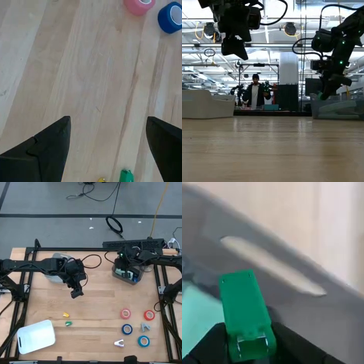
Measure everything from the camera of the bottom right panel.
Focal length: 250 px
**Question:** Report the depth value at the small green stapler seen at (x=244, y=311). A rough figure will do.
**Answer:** 97 millimeters

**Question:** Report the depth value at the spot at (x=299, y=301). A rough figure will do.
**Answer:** 204 millimeters

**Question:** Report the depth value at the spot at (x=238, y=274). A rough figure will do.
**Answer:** 113 millimeters

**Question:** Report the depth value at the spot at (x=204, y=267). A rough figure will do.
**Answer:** 165 millimeters

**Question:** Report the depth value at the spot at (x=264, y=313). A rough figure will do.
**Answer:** 97 millimeters

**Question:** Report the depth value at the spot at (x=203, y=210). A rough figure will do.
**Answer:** 166 millimeters

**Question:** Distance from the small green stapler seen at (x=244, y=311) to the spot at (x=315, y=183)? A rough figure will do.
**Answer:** 151 millimeters

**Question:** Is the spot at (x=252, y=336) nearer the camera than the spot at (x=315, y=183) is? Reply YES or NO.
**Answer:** YES

